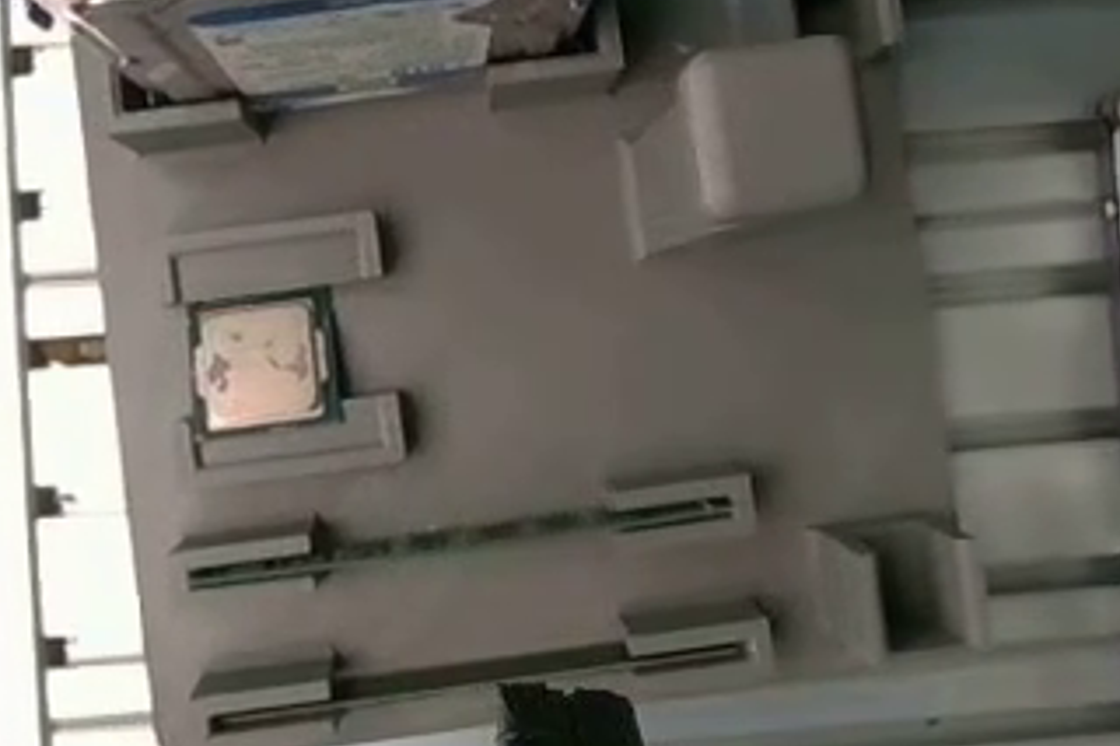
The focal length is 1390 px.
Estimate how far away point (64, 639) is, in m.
0.370
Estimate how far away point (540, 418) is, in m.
0.363
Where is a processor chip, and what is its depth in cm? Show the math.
Position in the image: (260, 351)
Edges: (192, 372), (328, 357)
Apparent size = √((328 − 192)² + (372 − 357)²) = 137 px
True size ≈ 3.5 cm
Distance = focal length × true size ÷ apparent size = 1390 × 3.5 ÷ 137 = 35.5 cm
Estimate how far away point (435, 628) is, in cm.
36.0
